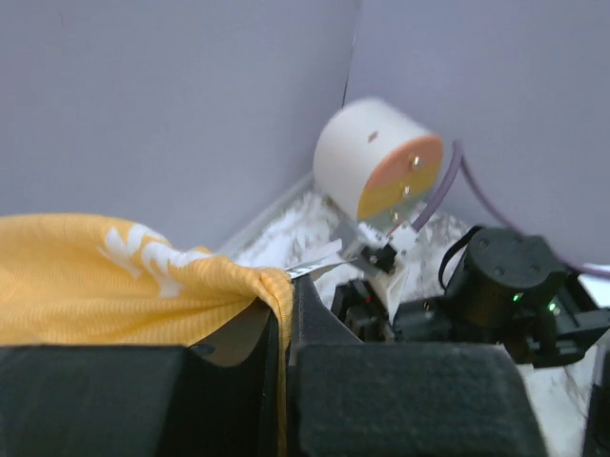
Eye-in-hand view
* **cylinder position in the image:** (378, 157)
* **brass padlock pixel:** not in view
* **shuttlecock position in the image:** no shuttlecock in view
